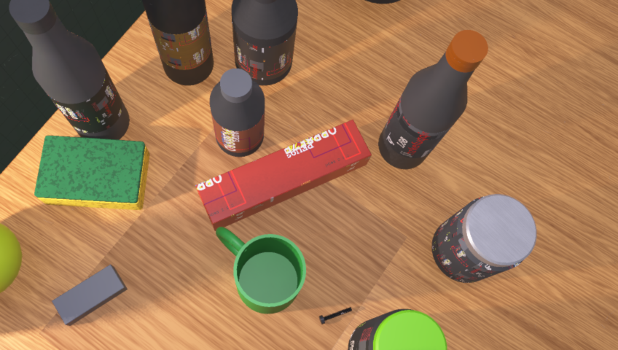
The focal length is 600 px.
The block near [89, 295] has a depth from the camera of 60.4 cm.
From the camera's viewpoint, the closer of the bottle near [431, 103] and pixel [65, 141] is the bottle near [431, 103].
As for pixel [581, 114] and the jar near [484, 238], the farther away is pixel [581, 114].
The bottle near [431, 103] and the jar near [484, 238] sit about 13.6 cm from each other.
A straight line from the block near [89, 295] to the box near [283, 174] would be 23.4 cm long.
